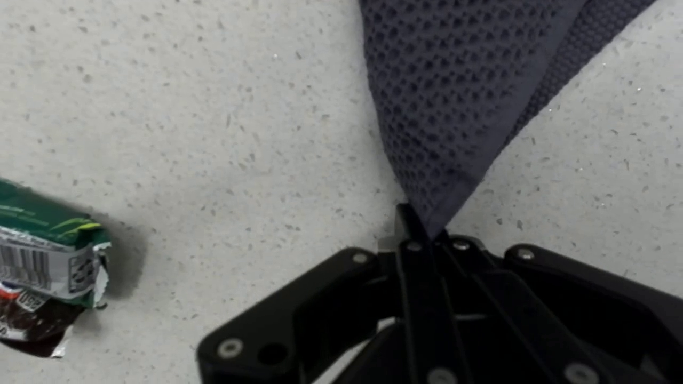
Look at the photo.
Depth-wise, which is further back, the surface at (x=458, y=249) or the surface at (x=230, y=328)? Answer: the surface at (x=458, y=249)
How far is the surface at (x=124, y=152) from where the picture was taken? Measure in inches. Answer: ~6.9 in
Find the distance between the surface at (x=657, y=44) and the camera. Measure in inches. Answer: ~5.9 in
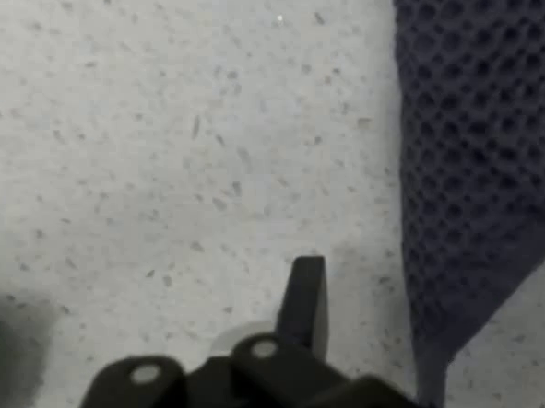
Depth-wise, which is further back, the surface at (x=326, y=69) or the surface at (x=195, y=324)? Answer: the surface at (x=195, y=324)
How far is the surface at (x=90, y=13) from where the picture was taken? Measure in inches. Answer: ~6.7 in
Find the distance between the surface at (x=112, y=75) and the camera. Measure in inches. Answer: ~6.9 in
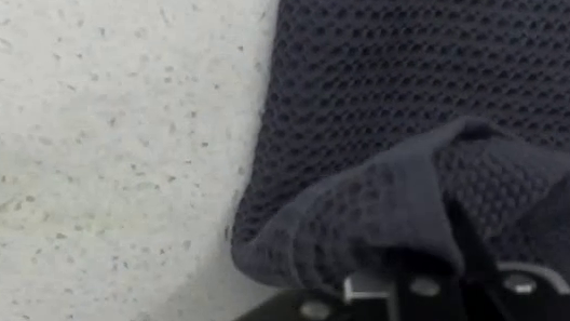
Depth-wise, which is further back, the surface at (x=174, y=201) or the surface at (x=384, y=238)? Answer: the surface at (x=174, y=201)
How far is the surface at (x=412, y=58) from where the picture was taken? Measure in inches. Answer: ~10.5 in
Find the distance between the surface at (x=198, y=250) and the camera. Measure in inches. Answer: ~11.3 in
